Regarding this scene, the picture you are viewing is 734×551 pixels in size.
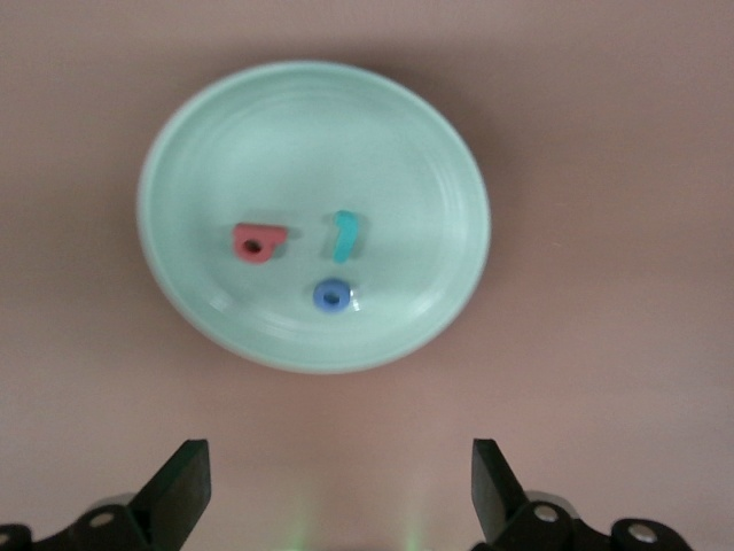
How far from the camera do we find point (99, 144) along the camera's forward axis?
247 mm

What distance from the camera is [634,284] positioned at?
0.311 meters

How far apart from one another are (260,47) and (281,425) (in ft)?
0.949

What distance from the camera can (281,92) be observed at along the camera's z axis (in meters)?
0.228

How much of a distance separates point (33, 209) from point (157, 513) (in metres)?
0.237

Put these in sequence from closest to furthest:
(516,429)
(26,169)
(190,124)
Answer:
(190,124) → (26,169) → (516,429)

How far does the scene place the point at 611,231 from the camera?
28.7 centimetres

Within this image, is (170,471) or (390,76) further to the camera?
(390,76)

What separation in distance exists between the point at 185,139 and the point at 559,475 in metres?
0.437

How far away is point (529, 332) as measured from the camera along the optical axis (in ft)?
1.088

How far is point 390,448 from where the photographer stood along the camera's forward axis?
40.3 centimetres

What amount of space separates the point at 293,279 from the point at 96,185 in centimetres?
12.8

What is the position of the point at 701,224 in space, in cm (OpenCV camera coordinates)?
(21.5, -3.6, 28.6)

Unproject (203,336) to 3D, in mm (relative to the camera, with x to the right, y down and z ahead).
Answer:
(-123, 41, 325)

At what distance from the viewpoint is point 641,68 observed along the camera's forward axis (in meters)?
0.234

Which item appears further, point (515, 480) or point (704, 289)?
point (704, 289)

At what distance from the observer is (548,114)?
0.807 feet

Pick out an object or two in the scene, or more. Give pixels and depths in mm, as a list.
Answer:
- pale mint-green plate (207, 138): 238 mm
